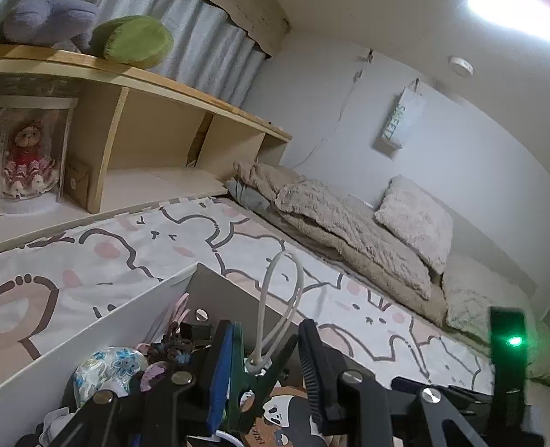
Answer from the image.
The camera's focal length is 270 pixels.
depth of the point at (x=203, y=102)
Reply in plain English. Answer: It's 57.2 centimetres away.
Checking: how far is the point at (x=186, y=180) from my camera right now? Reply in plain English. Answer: That's 86.6 centimetres.
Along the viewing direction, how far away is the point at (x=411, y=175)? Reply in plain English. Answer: It's about 116.5 centimetres away.
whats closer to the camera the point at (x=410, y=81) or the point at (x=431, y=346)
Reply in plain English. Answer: The point at (x=431, y=346) is the nearer one.
